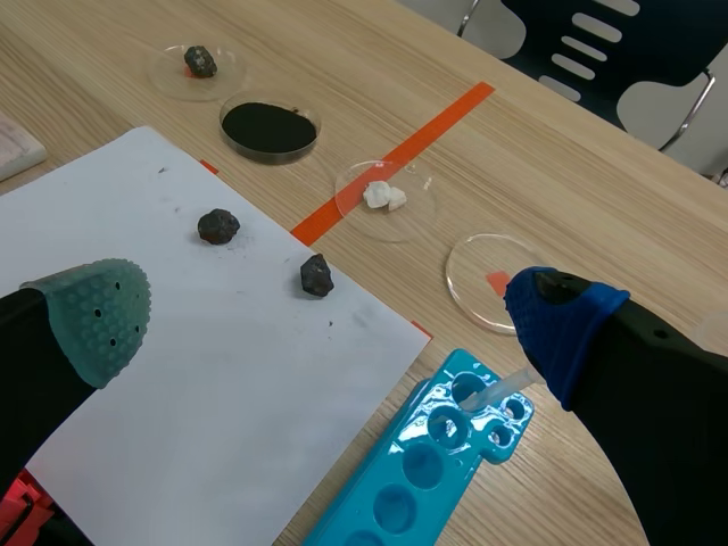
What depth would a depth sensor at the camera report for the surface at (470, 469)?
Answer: approx. 8 inches
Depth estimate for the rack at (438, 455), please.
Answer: approx. 8 inches
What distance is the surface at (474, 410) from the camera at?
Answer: approx. 8 inches
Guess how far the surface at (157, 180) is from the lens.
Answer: approx. 14 inches
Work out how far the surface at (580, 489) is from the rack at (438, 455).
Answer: approx. 5 inches
